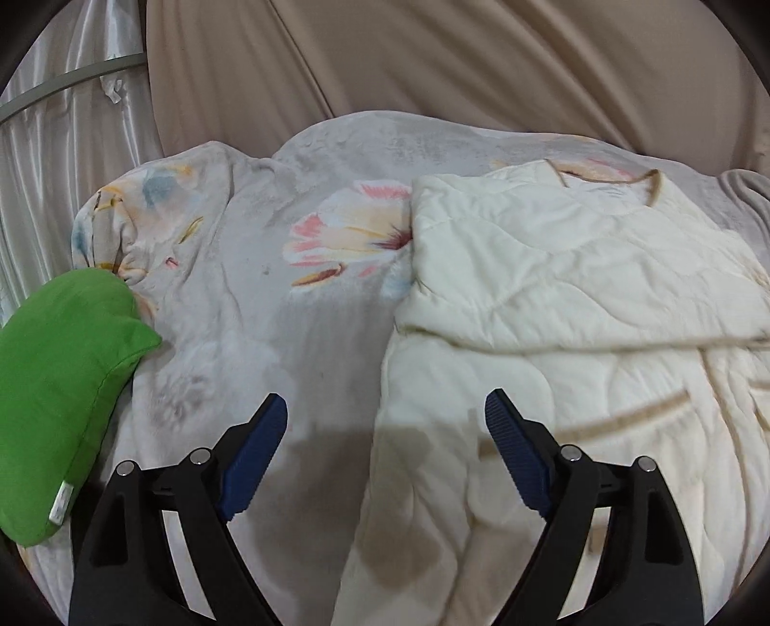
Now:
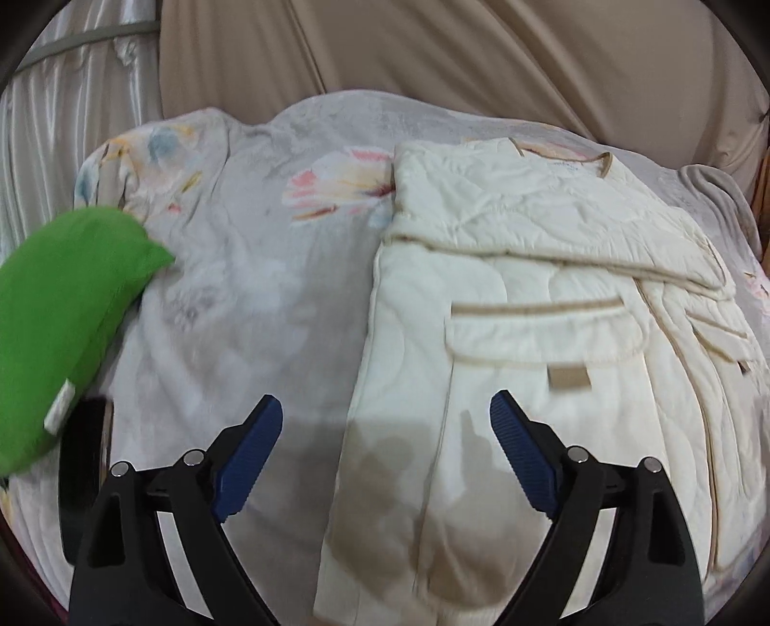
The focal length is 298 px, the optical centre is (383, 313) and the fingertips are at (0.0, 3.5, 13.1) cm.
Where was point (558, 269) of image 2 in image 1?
[618, 359]
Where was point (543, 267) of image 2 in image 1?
[601, 362]
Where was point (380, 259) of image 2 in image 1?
[390, 363]
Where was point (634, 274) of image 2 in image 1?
[699, 344]
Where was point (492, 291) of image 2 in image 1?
[535, 408]
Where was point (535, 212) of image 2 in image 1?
[592, 281]
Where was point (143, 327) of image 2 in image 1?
[134, 422]
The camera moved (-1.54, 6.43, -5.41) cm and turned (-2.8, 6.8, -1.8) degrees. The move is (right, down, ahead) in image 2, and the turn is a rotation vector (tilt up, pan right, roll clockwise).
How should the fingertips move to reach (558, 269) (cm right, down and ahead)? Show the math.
Same point in image 1: (618, 359)
Lens distortion: too large to triangulate
Depth ≈ 21.5 cm
Right of the camera ≈ 14.6 cm
Down from the camera ≈ -3.6 cm
Offset = (right, down, depth) - fingertips = (14.6, -3.6, 21.5) - (0.0, 3.5, 13.1) = (14.6, -7.1, 8.4) cm
Would closing now pinch that exact spot? no
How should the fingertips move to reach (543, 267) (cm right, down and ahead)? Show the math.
Same point in image 1: (601, 362)
Lens distortion: too large to triangulate
Depth ≈ 21.8 cm
Right of the camera ≈ 13.2 cm
Down from the camera ≈ -3.8 cm
Offset = (right, down, depth) - fingertips = (13.2, -3.8, 21.8) - (0.0, 3.5, 13.1) = (13.2, -7.3, 8.7) cm
Would closing now pinch that exact spot? no
